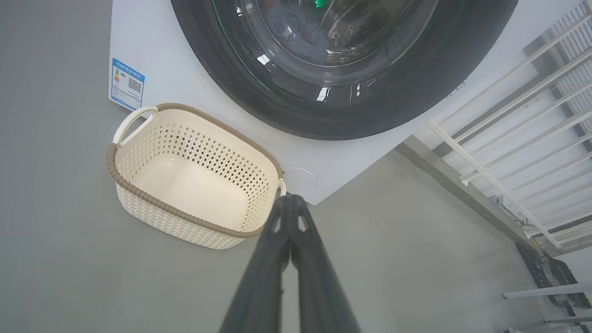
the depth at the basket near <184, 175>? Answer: 513 mm.
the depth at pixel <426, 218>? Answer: 1081 mm.
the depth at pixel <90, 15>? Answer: 612 mm.
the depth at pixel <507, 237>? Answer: 1670 mm.
